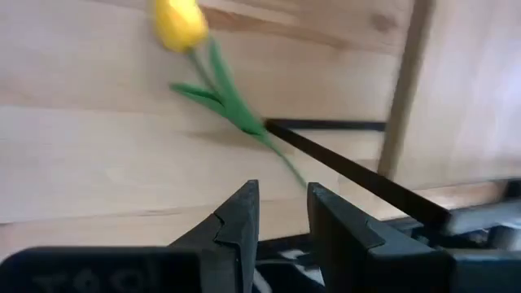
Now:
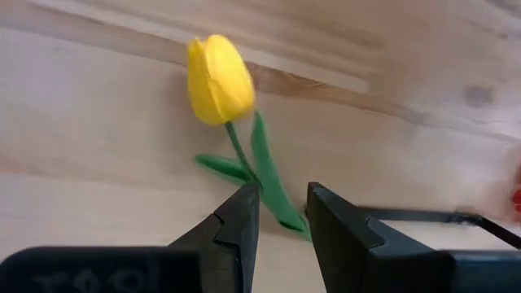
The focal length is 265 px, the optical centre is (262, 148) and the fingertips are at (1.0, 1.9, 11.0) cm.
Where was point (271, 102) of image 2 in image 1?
[222, 37]
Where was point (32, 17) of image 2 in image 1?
out of view
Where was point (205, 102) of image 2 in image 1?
[169, 28]
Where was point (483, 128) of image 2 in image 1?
[392, 48]
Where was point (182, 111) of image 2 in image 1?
[154, 46]
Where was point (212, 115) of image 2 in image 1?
[176, 41]
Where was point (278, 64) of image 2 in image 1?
[220, 5]
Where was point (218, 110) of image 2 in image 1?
[180, 32]
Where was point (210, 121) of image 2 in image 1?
[175, 48]
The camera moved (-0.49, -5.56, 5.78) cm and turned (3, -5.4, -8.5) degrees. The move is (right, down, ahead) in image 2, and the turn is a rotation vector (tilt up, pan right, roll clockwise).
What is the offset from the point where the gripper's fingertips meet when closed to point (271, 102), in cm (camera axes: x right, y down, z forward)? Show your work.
Match in image 1: (222, 37)
Lens distortion: small
Without the rotation = (222, 37) rotated by (-3, 5.4, 8.5) degrees = (263, 51)
Disparity in y = 51 - 102 = -51 px
Pixels from centre = 51 - 148 = -97 px
Depth = (focal length * move down - pixels from centre * move ahead) / disparity = (265 * (-5.56) - (-97) * 5.78) / (-51) = (-1473.4 - (-560.66)) / (-51) = -912.74 / (-51) = 17.9 cm
Right of the camera = (x - centre x) * depth / focal length = (271 - 262) * 17.9 / 265 = 0.6 cm
Down from the camera = (y - centre y) * depth / focal length = (102 - 148) * 17.9 / 265 = -3.1 cm
From the fingertips = (right, down, depth) - fingertips = (0.6, -3.1, 17.9) - (1.0, 1.9, 11.0) = (-0.4, -5.0, 6.9) cm
Between the fingers? no
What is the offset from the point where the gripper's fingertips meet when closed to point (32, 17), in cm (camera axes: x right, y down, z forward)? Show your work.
Match in image 1: out of view, so can't triangulate
Estimated depth: about 12.3 cm
Right of the camera: about -10.8 cm
Down from the camera: about -6.2 cm
From the fingertips = (right, down, depth) - fingertips = (-10.8, -6.2, 12.3) - (1.0, 1.9, 11.0) = (-11.8, -8.1, 1.3) cm
Between the fingers? no
